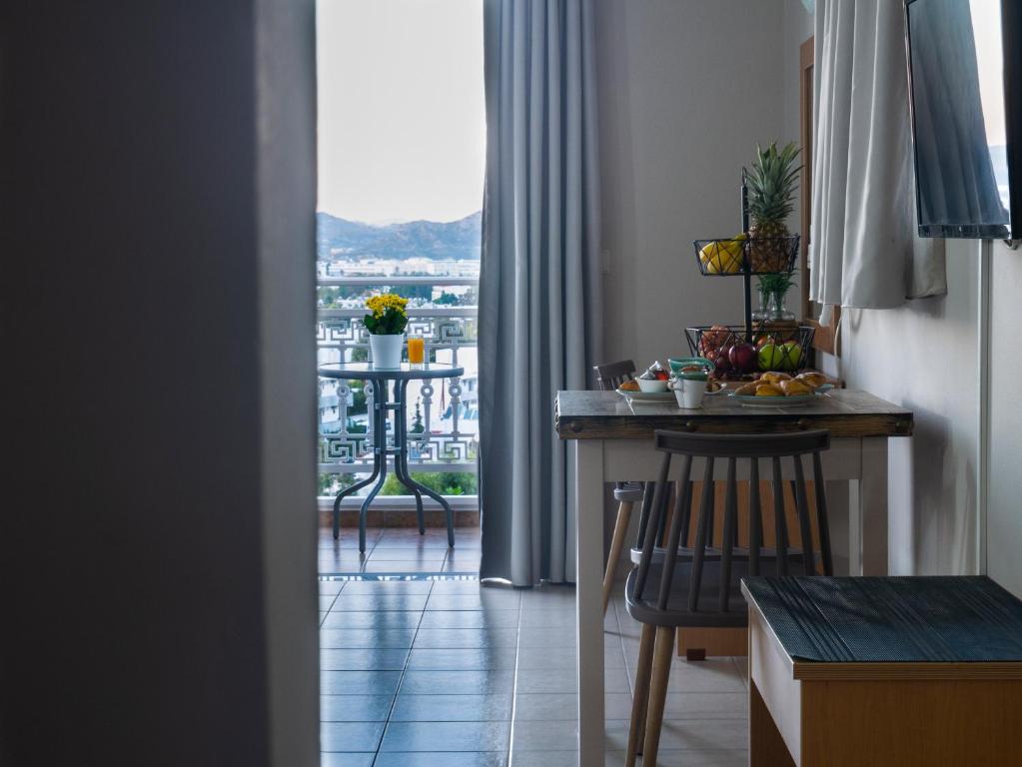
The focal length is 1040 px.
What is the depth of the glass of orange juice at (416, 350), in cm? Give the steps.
Endpoints: (415, 336), (415, 364)
Actual size ≈ 13.2 cm
Apparent size = 364 - 336 = 28 px
Distance from the camera = focal length * actual size / apparent size = 1040 * 13.2 / 28 = 490.3 cm
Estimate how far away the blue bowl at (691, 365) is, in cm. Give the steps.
Endpoints: (668, 365), (714, 365)
Actual size ≈ 11.8 cm
Apparent size = 714 - 668 = 46 px
Distance from the camera = focal length * actual size / apparent size = 1040 * 11.8 / 46 = 266.8 cm
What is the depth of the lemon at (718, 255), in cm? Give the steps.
Endpoints: (699, 255), (744, 255)
Actual size ≈ 13.8 cm
Apparent size = 744 - 699 = 45 px
Distance from the camera = focal length * actual size / apparent size = 1040 * 13.8 / 45 = 318.9 cm
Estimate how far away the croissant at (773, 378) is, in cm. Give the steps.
Endpoints: (760, 376), (791, 379)
Actual size ≈ 7.7 cm
Apparent size = sqrt((791 - 760)^2 + (379 - 376)^2) = 31 px
Distance from the camera = focal length * actual size / apparent size = 1040 * 7.7 / 31 = 258.3 cm
